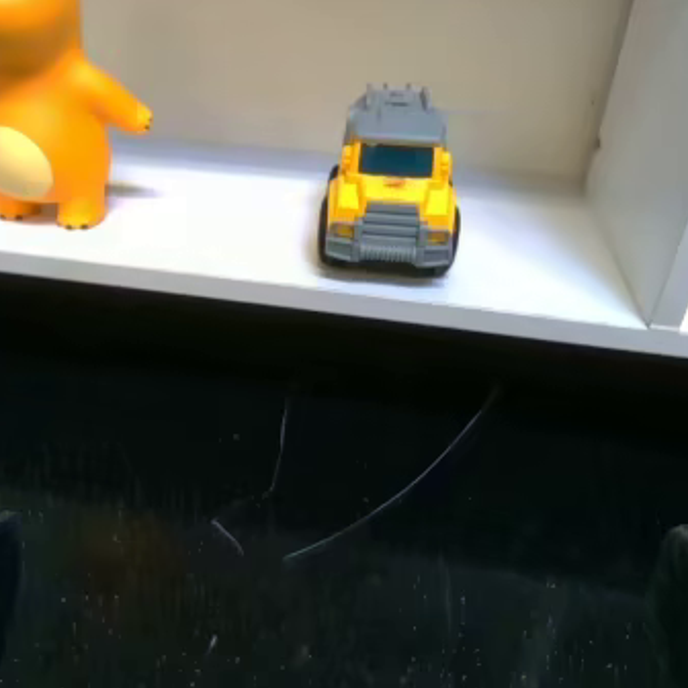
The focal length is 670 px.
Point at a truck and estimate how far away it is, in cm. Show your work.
Pixel: (394, 179)
Edges: (332, 171), (452, 184)
Size in the image = √((452 − 332)² + (184 − 171)²) = 121 px
Real size ≈ 5.4 cm
Distance from the camera = focal length × real size / size in the image = 670 × 5.4 / 121 = 29.9 cm
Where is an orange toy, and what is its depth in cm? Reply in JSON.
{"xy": [41, 97], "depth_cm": 30.8}
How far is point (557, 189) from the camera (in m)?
0.42
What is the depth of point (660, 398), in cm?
38.9
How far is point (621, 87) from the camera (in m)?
0.38
